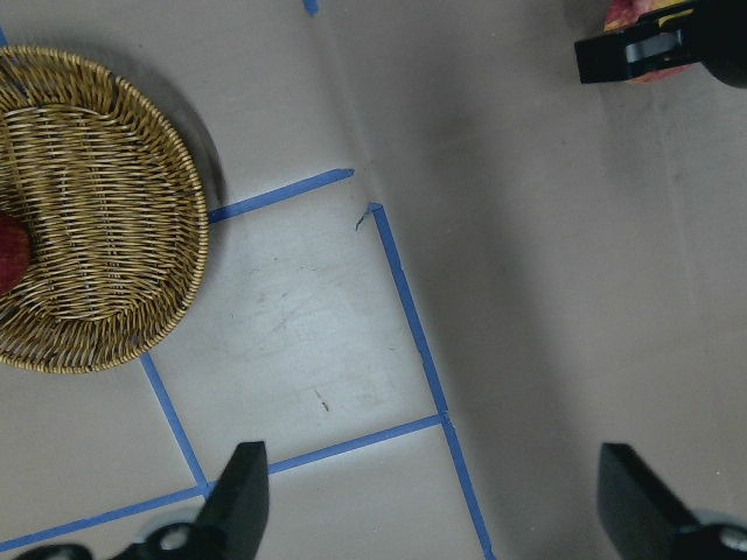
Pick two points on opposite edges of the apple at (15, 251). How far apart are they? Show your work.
Real span ~ 5.1 cm
Edges: (15, 219), (15, 286)
Span in the image = 286 - 219 = 67 px
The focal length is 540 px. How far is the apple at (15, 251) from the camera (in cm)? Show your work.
Distance from the camera = focal length * real span / span in the image = 540 * 5.1 / 67 = 41.1 cm
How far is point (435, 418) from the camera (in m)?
0.486
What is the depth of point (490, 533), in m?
0.514
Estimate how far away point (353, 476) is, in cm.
49.8
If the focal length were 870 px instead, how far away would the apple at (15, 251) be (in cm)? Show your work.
Distance from the camera = focal length * real span / span in the image = 870 * 5.1 / 67 = 66.2 cm
